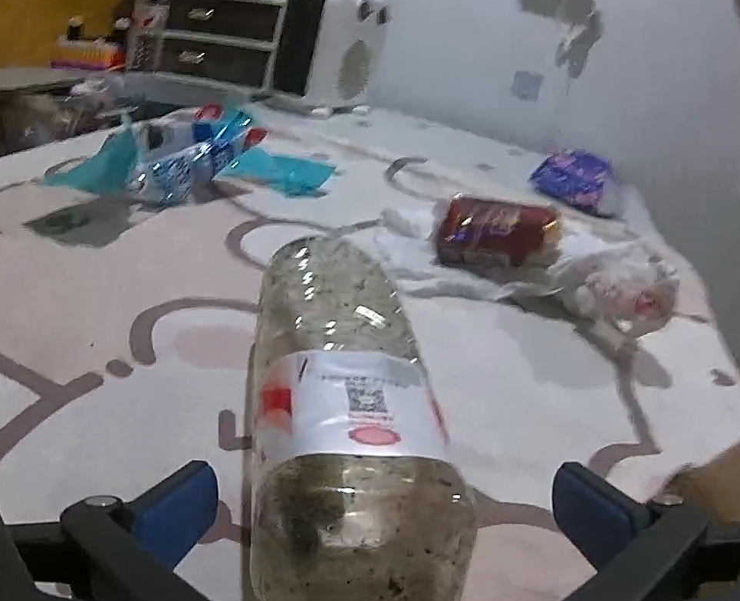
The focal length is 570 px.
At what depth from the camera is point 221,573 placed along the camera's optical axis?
0.165m

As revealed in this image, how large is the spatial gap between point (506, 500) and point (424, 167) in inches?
20.21

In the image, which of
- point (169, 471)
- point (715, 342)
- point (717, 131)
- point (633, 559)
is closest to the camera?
point (633, 559)

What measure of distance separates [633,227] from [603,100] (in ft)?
1.479

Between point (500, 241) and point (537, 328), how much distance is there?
0.073 m

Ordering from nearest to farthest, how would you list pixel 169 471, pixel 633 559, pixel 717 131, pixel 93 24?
1. pixel 633 559
2. pixel 169 471
3. pixel 717 131
4. pixel 93 24

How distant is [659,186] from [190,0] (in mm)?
1031

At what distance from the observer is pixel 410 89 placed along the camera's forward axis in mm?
1178

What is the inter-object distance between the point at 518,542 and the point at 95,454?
0.168 meters

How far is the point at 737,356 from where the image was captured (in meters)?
1.129

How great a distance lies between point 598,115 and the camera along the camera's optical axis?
1062 mm

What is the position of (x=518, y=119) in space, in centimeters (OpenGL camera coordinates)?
(30.6, 37.9, -112.5)

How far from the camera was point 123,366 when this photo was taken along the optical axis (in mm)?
250

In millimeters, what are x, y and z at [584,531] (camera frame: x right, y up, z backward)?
(47, -50, -112)

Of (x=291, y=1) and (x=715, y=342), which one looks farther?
(x=291, y=1)

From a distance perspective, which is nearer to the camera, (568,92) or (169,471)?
(169,471)

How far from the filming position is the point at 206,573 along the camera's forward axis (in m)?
0.163

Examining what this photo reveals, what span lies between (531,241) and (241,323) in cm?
21.3

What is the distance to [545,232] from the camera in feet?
1.288

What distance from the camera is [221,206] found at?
0.461 m

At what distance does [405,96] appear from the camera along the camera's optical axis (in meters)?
1.185

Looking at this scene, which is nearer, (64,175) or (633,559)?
(633,559)

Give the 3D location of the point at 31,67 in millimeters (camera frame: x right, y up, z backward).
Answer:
(-762, 535, -1050)
